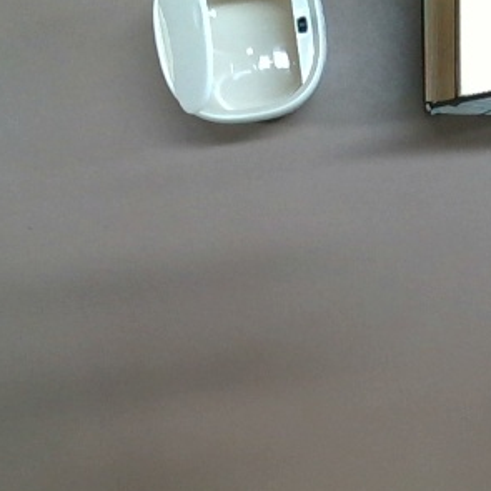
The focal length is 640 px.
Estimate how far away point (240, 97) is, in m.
0.597
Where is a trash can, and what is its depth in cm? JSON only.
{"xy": [253, 34], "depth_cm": 60.4}
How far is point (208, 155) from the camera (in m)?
0.658
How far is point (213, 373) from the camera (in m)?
0.717
